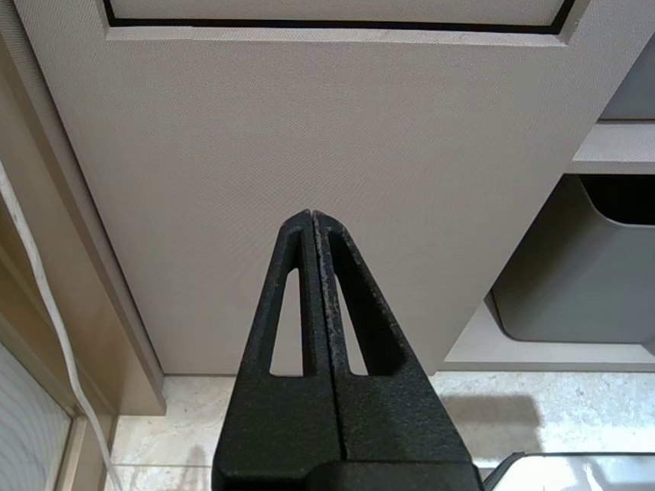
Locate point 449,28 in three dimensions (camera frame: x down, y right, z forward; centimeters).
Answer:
(-14.0, 7.7, 33.0)

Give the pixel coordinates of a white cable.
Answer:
[8,194]

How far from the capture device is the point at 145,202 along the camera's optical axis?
41.3cm

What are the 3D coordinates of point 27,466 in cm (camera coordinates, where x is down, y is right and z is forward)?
(22.3, -30.1, 45.9)

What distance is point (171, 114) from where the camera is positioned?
1.125 ft

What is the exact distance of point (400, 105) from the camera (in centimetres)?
35.6

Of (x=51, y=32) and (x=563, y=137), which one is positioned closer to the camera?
(x=51, y=32)

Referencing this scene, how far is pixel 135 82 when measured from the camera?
0.320m

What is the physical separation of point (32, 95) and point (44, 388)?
13.34 inches

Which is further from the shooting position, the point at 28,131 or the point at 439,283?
the point at 439,283

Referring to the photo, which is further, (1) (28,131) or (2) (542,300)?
(2) (542,300)

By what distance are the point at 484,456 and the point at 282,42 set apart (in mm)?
622

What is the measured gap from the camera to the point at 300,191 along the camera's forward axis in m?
0.417

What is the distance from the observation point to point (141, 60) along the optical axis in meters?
0.307

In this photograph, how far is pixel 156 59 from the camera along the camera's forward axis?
0.307 m

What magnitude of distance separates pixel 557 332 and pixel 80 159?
67.0 centimetres

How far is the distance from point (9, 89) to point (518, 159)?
363 millimetres

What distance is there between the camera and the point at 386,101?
351 mm
